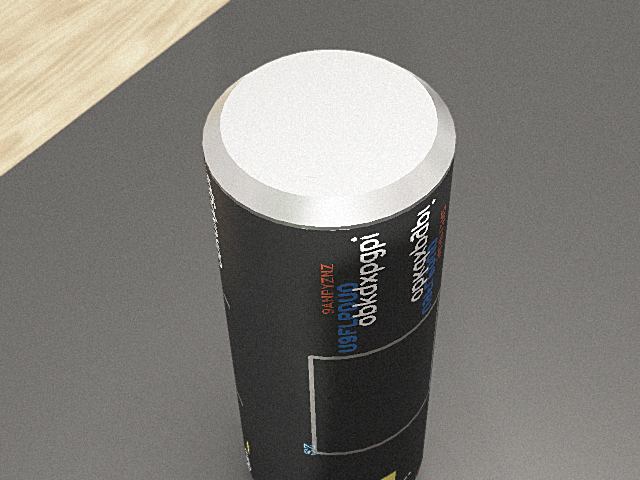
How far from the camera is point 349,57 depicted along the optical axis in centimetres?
23.4

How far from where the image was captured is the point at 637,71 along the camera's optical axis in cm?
43.4

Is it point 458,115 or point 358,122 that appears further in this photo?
point 458,115

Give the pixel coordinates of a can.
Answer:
(331, 260)

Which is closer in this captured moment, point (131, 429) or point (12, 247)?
point (131, 429)

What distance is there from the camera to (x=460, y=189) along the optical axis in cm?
39.3

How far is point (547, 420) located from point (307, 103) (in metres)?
0.151

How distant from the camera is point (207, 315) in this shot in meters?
0.357

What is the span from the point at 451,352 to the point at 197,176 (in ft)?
0.393

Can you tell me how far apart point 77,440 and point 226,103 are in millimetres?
146

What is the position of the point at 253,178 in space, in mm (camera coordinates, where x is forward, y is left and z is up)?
(210, 13, 12)

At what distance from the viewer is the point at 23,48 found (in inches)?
62.75

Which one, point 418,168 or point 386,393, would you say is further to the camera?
point 386,393

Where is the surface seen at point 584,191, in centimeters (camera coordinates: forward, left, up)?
(39.1, -9.7, 1.8)

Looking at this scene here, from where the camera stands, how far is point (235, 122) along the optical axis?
0.725 feet

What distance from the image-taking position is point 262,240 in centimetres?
21.5

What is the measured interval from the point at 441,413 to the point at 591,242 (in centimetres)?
9.0

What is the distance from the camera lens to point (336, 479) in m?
0.282
